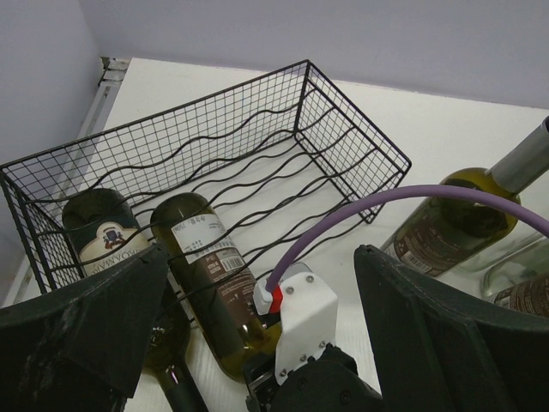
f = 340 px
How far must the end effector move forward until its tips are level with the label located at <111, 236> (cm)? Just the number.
12.6
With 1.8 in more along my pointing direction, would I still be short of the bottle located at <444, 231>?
yes
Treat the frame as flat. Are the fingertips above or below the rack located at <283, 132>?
below
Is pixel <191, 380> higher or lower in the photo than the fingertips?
lower
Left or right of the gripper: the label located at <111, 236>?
left
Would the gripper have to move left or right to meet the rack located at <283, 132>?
right
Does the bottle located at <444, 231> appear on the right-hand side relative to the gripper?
yes
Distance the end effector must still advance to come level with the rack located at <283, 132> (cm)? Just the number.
38.6
